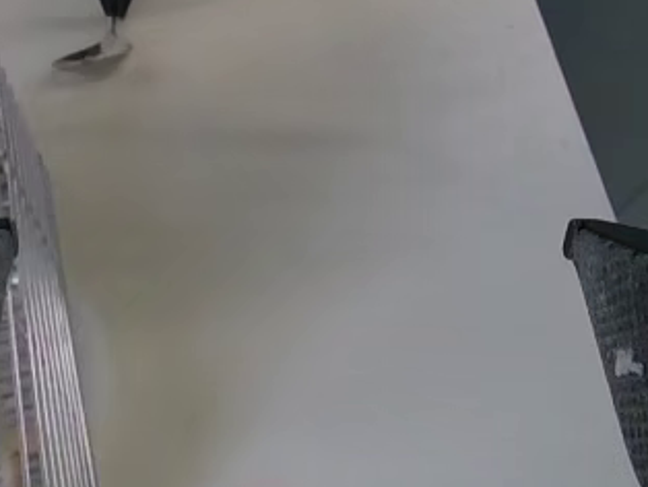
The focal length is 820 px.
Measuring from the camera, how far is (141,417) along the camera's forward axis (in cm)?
30.2

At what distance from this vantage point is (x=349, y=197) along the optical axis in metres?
0.37

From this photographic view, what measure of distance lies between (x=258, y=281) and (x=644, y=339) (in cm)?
25.5

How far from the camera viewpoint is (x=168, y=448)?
29.6cm

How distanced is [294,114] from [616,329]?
31.2cm

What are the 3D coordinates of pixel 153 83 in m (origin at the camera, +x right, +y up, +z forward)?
(-0.088, 0.082, 0.409)

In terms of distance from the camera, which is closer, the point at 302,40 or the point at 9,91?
the point at 9,91

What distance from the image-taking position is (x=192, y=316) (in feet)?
1.08

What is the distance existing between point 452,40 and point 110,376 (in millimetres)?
248

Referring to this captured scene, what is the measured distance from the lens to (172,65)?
41.7 centimetres

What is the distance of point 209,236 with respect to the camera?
0.35 meters

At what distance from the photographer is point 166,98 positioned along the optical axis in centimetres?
40.3

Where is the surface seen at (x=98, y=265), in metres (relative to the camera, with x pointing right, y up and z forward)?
(-0.097, -0.010, 0.344)

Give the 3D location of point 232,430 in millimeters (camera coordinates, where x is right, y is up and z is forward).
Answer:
(-34, -68, 301)

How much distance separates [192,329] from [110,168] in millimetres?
98

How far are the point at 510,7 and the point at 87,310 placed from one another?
27.7cm

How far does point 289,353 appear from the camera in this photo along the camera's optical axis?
0.32 meters

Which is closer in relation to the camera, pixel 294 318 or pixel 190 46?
pixel 294 318

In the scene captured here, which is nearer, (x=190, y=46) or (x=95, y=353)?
(x=95, y=353)

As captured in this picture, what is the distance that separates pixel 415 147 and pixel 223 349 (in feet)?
0.44

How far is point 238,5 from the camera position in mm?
446
